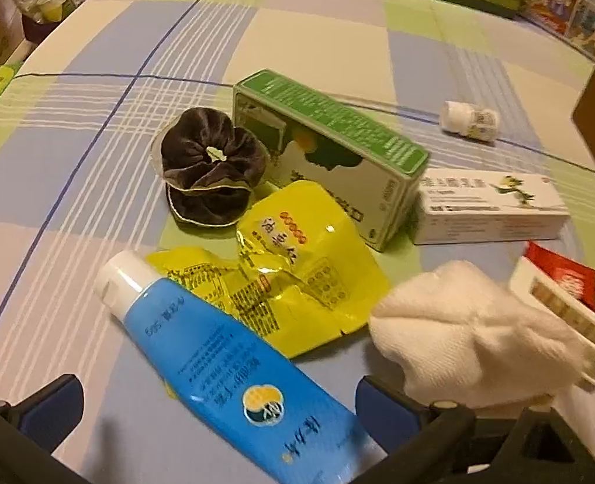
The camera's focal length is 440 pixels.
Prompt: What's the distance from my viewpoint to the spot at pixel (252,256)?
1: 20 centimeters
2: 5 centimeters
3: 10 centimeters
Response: 1

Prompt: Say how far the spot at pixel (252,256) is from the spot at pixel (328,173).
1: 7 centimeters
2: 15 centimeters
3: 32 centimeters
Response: 1

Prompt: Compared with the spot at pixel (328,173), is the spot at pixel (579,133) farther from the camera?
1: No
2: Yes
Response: 2

